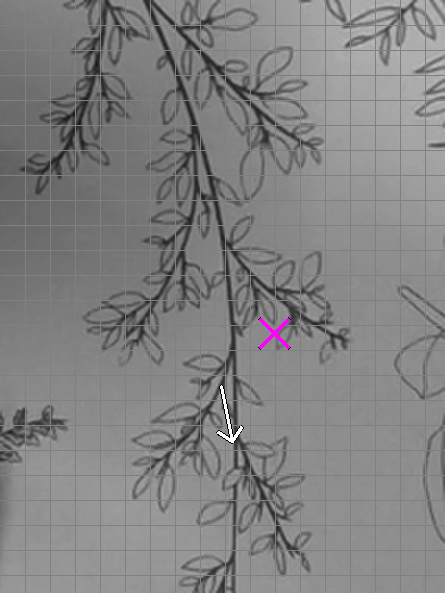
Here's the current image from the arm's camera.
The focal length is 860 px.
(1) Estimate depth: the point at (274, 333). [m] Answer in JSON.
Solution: {"estimate_m": 0.120}
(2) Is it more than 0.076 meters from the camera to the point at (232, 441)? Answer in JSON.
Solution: {"estimate": true}
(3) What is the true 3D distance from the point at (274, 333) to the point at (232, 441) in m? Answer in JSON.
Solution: {"estimate_m": 0.016}
